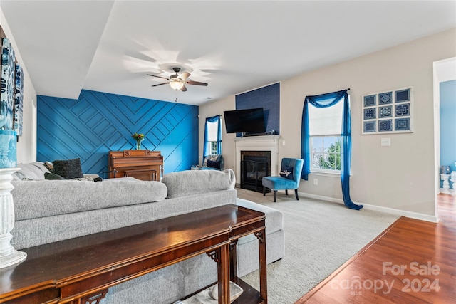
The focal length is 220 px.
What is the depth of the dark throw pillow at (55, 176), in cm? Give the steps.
Endpoints: (44, 178), (64, 178)
Actual span ≈ 19.0 cm
Span in pixels = 64 − 44 = 20 px
Distance = focal length × actual span / span in pixels = 220 × 19.0 / 20 = 209.0 cm
